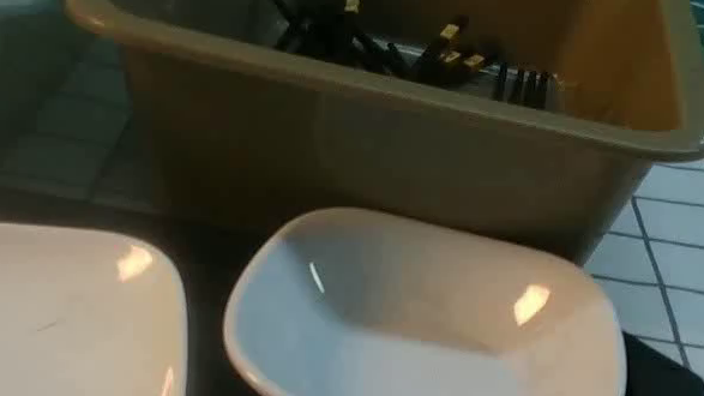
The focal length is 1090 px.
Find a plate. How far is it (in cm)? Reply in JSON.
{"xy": [419, 333], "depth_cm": 38.3}
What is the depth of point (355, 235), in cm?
38.9
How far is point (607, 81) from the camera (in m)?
0.543
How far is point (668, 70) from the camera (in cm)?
42.7
